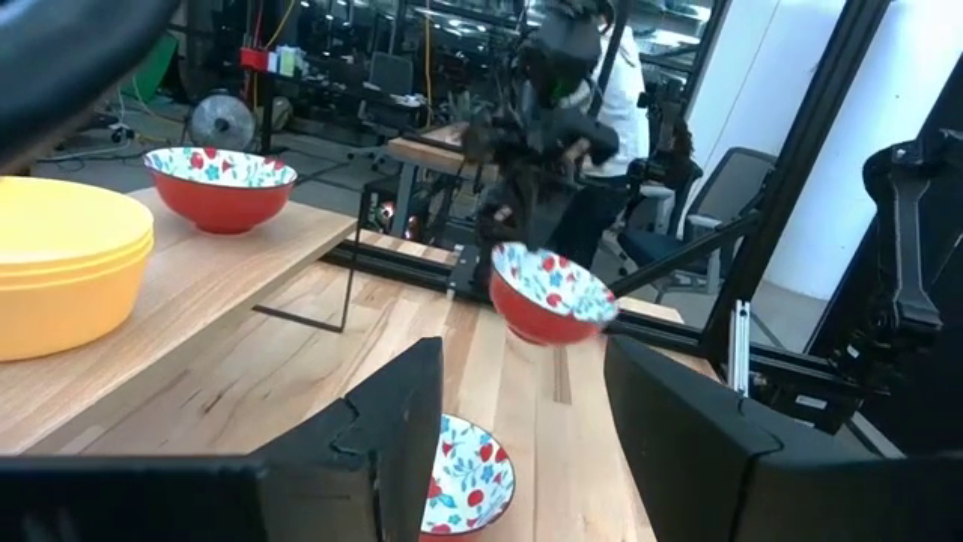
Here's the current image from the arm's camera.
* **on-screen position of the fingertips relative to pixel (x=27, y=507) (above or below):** above
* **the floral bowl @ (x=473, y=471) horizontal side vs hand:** left
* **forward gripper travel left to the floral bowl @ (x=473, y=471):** 221 mm
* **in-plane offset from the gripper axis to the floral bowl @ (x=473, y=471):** 20 mm to the left, 229 mm down
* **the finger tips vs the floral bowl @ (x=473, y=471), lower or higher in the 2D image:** higher
